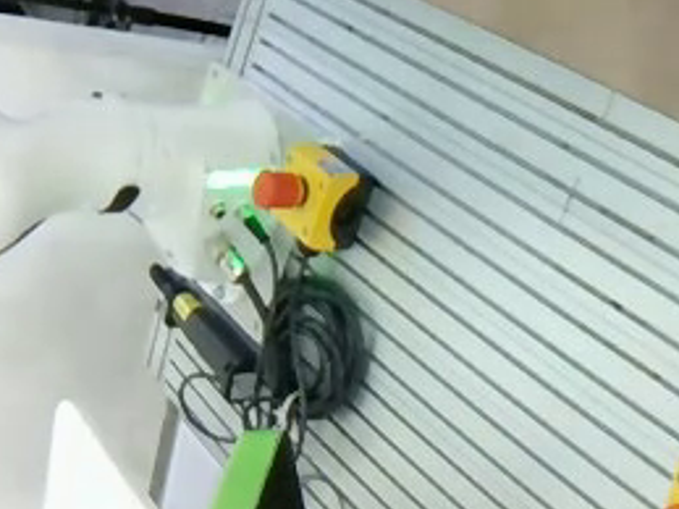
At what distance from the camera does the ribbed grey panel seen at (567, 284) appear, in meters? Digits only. 0.739
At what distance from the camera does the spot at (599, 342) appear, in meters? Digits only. 0.716
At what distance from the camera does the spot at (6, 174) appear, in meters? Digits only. 0.797
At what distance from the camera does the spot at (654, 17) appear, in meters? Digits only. 0.518
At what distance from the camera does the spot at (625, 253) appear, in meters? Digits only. 0.696
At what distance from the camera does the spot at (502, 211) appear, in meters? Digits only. 0.789
